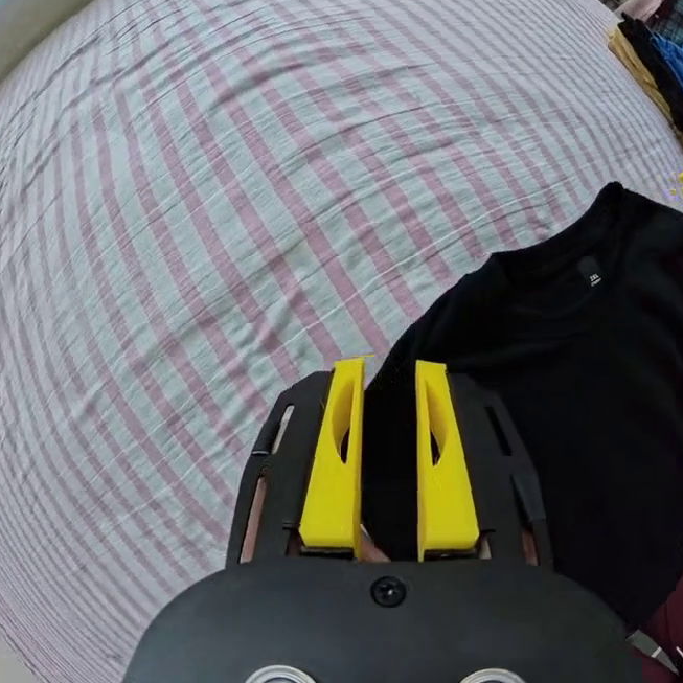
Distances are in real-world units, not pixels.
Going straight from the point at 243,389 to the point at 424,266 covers 7.4 inches.
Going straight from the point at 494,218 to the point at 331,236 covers 6.0 inches.
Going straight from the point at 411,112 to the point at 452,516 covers 13.2 inches.
